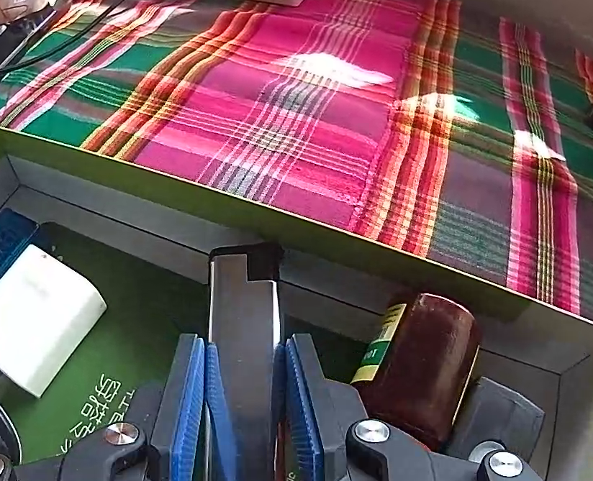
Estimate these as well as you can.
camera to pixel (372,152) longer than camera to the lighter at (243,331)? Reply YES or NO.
YES

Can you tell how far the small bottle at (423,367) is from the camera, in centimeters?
Maybe 10.7cm.

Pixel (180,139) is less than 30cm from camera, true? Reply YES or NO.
YES

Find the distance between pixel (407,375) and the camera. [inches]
4.2in, roughly.

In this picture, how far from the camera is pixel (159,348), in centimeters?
The camera is 13.3cm from pixel (159,348).

